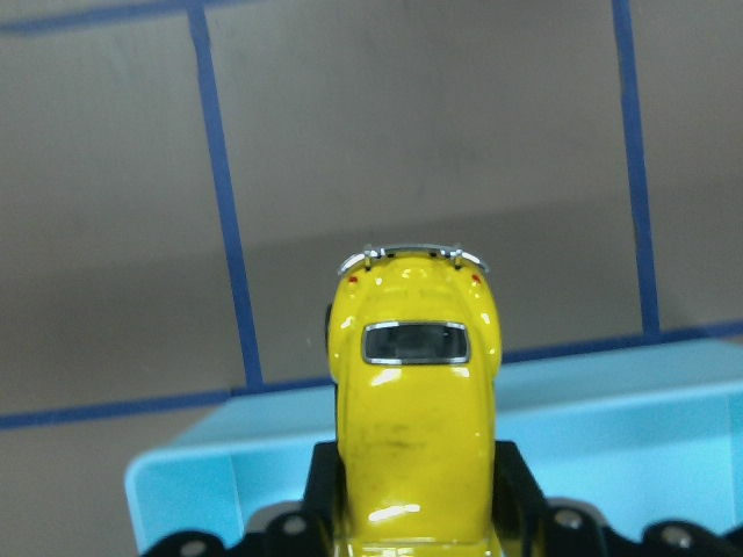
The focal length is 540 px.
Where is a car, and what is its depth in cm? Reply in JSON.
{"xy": [413, 327], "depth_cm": 13.9}
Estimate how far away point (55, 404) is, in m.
0.332
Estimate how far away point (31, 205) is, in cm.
32.3
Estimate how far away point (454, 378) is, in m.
0.134
